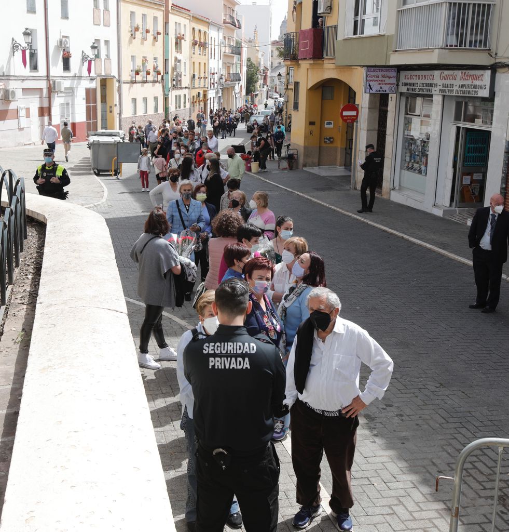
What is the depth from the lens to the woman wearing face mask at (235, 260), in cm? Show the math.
Edges: (237, 242), (237, 279)
True size across the view: about 32.7 cm
Size in pixels = 279 - 242 = 37 px
Focal length: about 690 px
Distance = focal length * true size / size in pixels = 690 * 32.7 / 37 = 609.8 cm
